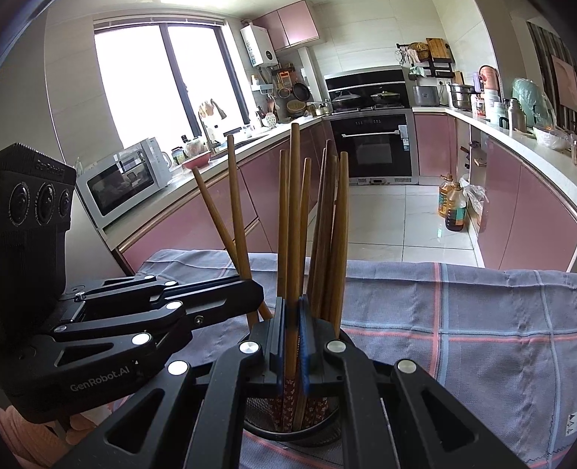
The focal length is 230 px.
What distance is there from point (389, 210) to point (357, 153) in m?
0.743

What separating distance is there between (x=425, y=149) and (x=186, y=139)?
81.24 inches

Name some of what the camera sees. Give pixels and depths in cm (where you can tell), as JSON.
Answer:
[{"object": "black built-in oven", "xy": [374, 146], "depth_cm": 203.9}, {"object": "microwave", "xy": [124, 180], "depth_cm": 75.4}, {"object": "white tiled floor", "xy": [392, 221], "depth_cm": 166.2}, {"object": "dark mesh holder", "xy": [292, 436]}, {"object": "grey-blue cloth", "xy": [474, 318], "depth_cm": 17.7}, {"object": "pink cabinets", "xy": [526, 213]}]

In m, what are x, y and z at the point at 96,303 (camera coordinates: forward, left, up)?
(0.086, 0.104, -0.035)

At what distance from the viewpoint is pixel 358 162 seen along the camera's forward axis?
7.295 ft

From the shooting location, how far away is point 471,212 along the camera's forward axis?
3.903 feet

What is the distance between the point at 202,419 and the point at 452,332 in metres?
0.244

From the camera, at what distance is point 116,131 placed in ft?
3.141

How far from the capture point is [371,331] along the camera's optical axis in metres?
0.221

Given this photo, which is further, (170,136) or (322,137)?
(322,137)

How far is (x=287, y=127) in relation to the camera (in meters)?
1.751

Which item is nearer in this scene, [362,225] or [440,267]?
[440,267]

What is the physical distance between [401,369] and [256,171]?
1.290 metres

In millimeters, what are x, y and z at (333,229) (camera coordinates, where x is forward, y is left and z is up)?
(130, -26, 3)

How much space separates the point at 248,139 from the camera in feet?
6.002

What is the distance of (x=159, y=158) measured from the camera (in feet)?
3.006

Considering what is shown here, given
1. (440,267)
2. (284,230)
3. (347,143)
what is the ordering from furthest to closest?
1. (347,143)
2. (440,267)
3. (284,230)

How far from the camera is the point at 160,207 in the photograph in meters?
0.752
